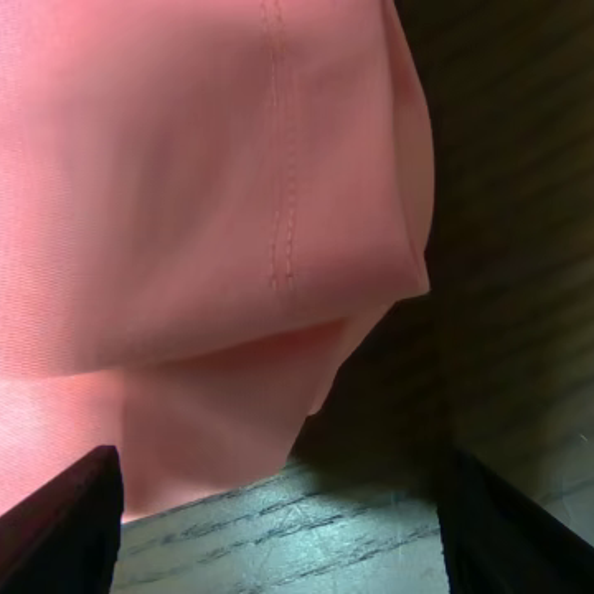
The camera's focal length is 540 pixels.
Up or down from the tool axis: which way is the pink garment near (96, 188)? up
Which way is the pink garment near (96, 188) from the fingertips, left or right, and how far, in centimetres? left: 3 cm
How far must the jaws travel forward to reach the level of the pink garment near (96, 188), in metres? 0.02 m
